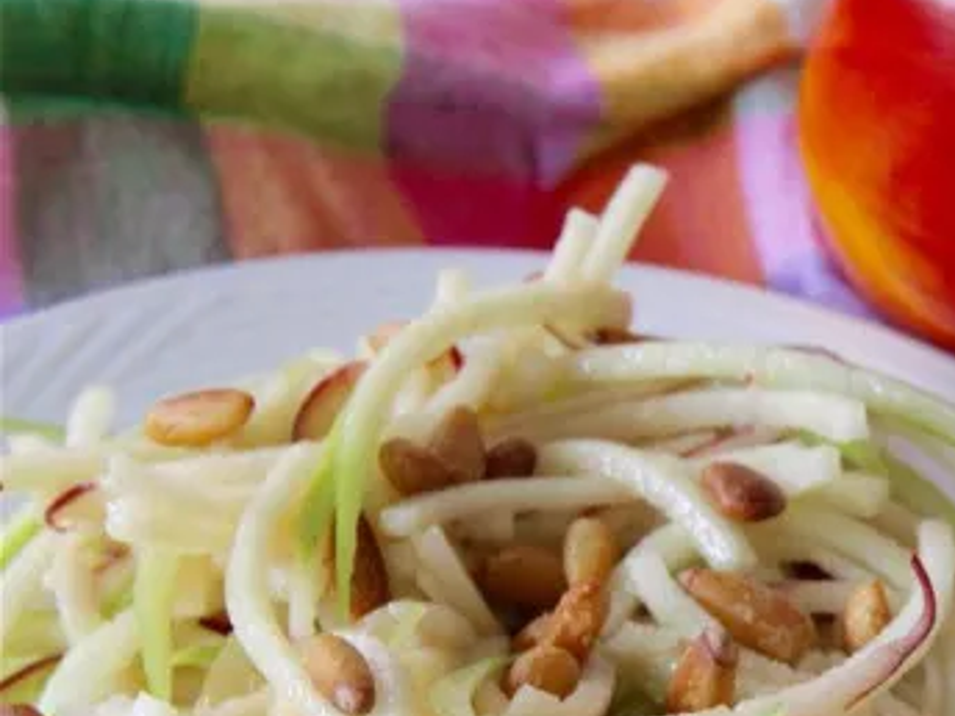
Roughly how long would you say the pine nut near 753,614 is?

1.2 cm

In the real world, how wide is the pine nut near 753,614?

0.5 cm

